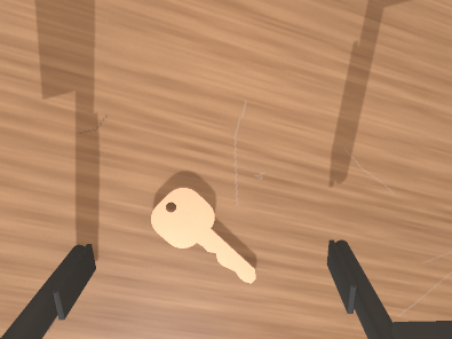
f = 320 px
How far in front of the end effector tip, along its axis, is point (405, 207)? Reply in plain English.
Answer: Around 0.9 inches forward.
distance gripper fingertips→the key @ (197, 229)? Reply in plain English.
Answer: Approximately 0.4 inches.
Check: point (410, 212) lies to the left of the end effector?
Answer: No
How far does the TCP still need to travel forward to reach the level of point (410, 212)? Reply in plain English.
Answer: That'd be 0.9 inches.
